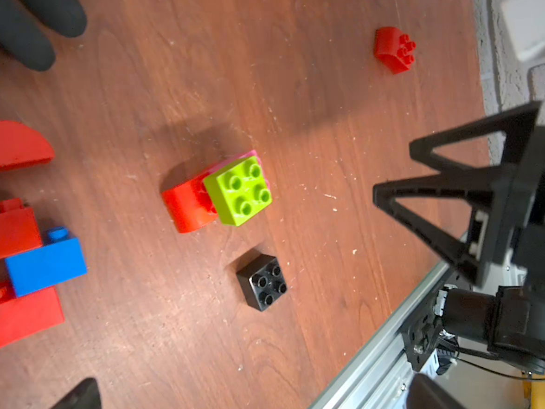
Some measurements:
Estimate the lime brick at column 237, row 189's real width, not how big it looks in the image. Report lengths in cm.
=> 3.6 centimetres
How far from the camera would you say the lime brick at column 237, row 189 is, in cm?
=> 18.7 centimetres
